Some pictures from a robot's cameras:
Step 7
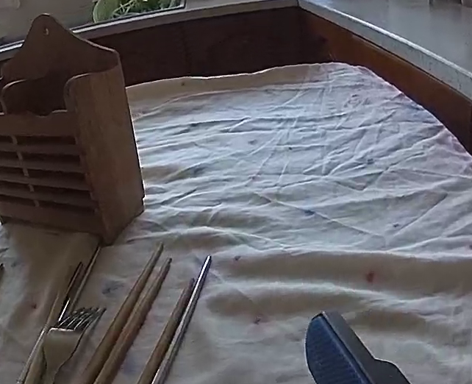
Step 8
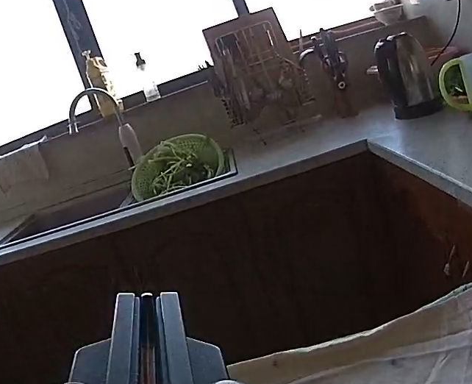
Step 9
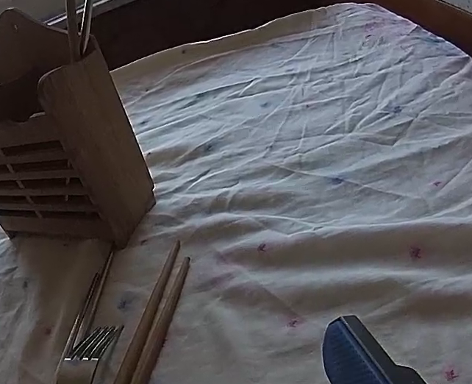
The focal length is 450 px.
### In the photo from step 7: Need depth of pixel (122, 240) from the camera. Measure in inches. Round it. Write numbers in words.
fourteen inches

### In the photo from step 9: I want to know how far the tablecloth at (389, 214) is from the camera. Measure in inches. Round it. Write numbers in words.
eleven inches

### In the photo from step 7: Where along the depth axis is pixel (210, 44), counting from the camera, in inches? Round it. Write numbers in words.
fifty-two inches

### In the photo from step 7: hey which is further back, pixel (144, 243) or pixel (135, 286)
pixel (144, 243)

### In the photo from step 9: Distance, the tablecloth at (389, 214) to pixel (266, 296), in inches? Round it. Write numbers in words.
four inches

